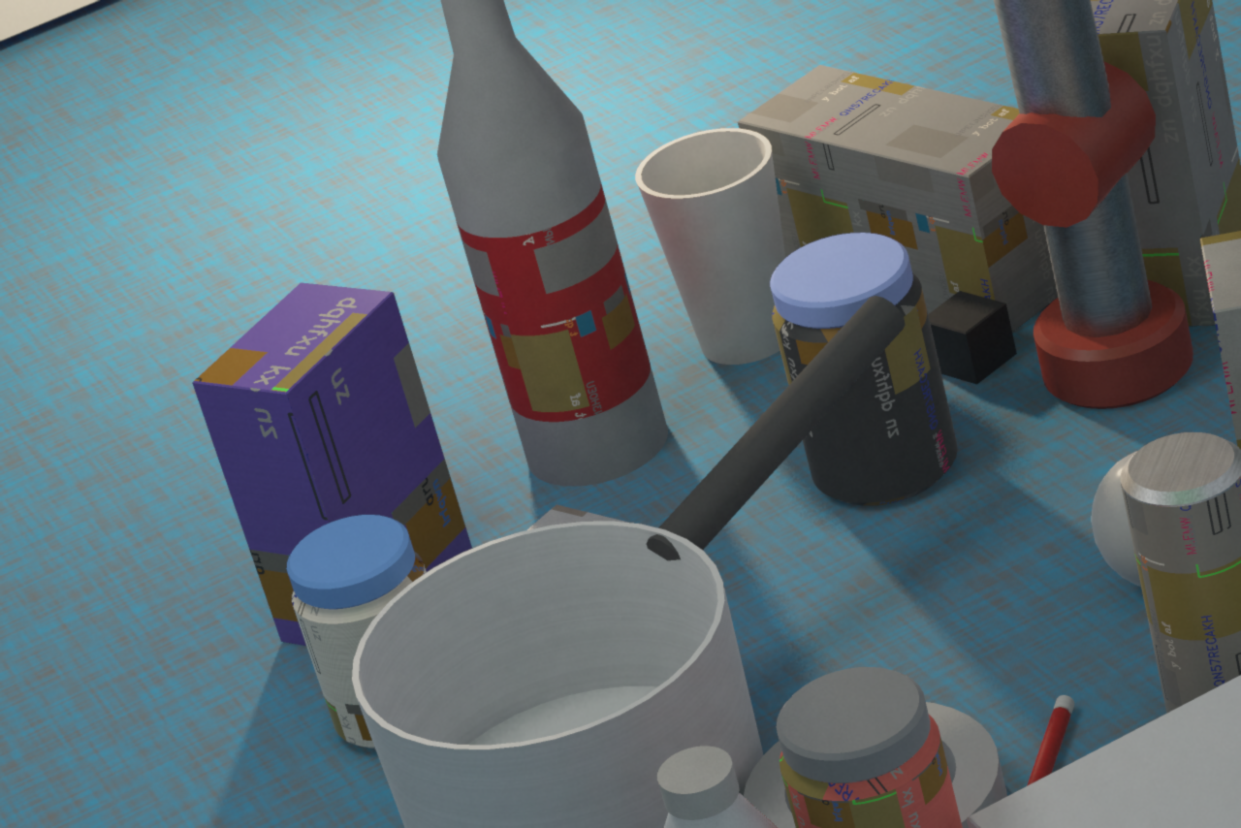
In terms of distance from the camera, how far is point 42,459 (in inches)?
83.43

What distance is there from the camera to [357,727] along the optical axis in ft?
5.87

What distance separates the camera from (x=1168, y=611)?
1.61 meters

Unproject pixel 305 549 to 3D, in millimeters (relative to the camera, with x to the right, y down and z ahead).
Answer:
(-148, 63, 1777)

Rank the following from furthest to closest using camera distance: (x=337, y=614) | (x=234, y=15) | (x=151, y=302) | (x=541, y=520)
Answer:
(x=234, y=15), (x=151, y=302), (x=541, y=520), (x=337, y=614)

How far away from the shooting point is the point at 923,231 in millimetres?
1983

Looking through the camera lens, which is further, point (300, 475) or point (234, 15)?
point (234, 15)

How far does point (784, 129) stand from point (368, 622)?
422mm

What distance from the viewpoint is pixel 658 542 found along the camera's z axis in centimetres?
172.3

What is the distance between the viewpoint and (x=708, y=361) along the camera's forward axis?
2.04 metres

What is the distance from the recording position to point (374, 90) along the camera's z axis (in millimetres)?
2430

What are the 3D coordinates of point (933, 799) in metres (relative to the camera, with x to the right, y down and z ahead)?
(0.124, 0.153, 1.504)

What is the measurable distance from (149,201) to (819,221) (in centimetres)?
51.9

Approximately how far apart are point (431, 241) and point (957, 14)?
1.184 feet

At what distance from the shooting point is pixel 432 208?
226.8 centimetres

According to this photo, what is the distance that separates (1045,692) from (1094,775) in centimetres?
19.5
